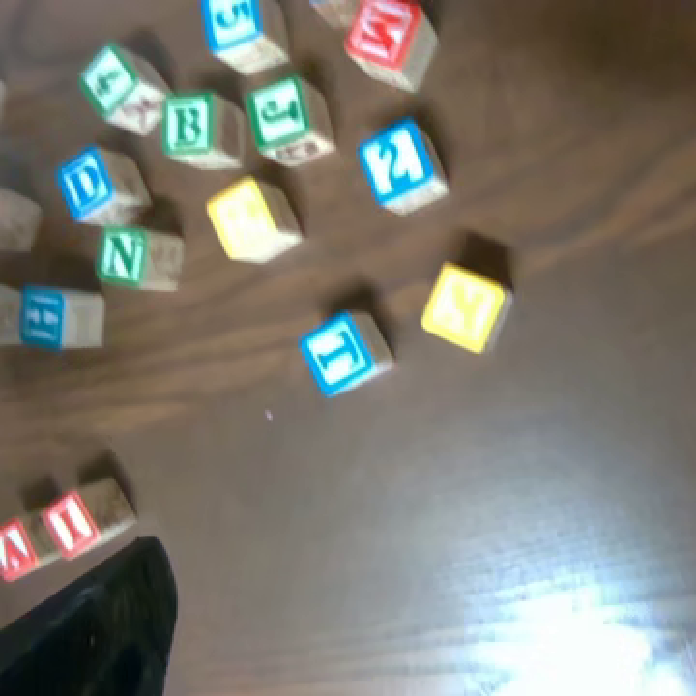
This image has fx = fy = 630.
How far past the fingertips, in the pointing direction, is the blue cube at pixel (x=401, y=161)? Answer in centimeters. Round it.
22
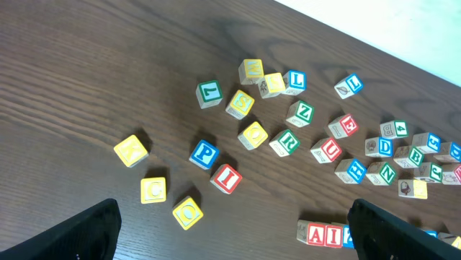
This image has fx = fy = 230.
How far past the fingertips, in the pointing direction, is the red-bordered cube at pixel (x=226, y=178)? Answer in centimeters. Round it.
19
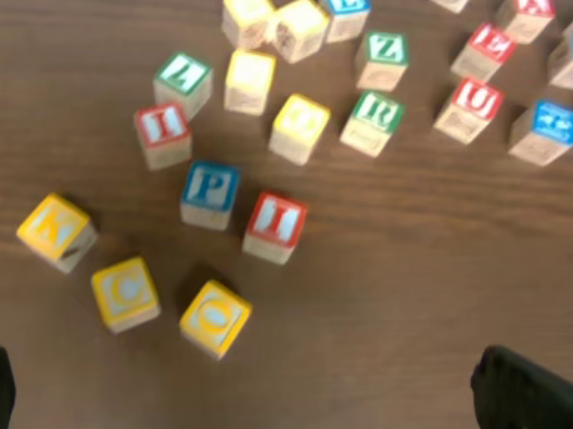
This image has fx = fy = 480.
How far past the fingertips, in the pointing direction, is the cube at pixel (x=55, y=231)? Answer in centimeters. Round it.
17
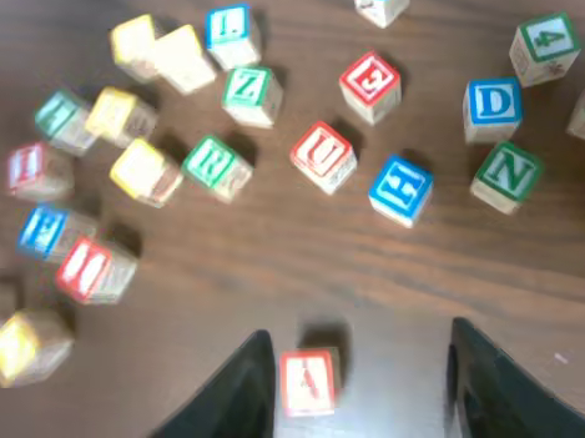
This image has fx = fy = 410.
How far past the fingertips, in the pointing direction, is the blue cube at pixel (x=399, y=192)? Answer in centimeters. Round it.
16
